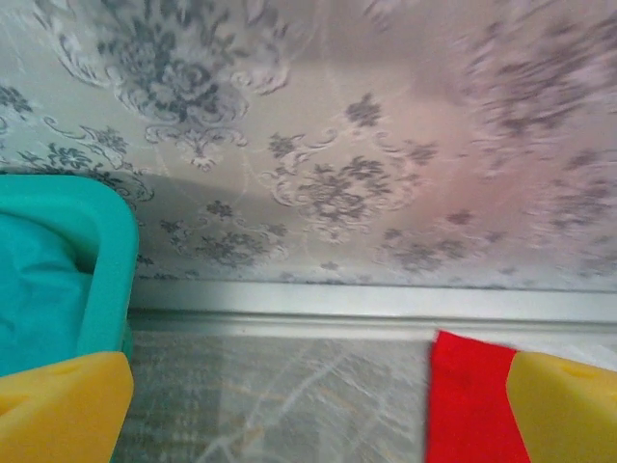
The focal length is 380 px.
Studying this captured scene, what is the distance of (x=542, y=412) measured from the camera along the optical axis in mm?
80

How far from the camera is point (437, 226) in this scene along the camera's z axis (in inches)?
7.41

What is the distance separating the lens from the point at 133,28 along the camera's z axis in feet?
0.323

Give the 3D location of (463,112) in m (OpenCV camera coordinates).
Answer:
(0.049, -0.039, 0.122)

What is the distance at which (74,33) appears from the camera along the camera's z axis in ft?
0.329

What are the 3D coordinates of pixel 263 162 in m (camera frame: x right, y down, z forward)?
(-0.019, -0.027, 0.146)

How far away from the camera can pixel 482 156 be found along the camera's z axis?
141mm

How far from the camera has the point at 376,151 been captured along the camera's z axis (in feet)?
0.459

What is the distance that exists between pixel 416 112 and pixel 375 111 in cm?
1.3

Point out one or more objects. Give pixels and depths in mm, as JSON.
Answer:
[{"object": "metal rail", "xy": [366, 304], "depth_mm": 247}, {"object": "teal t-shirt", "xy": [34, 289], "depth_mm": 155}]

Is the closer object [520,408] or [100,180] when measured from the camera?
[520,408]

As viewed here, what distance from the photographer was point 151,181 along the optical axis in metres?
0.158

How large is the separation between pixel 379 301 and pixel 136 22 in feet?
0.664

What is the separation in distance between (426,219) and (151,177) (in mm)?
125

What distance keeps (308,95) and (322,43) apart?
0.71 inches

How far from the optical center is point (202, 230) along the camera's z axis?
0.195 metres

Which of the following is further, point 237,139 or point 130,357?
point 130,357
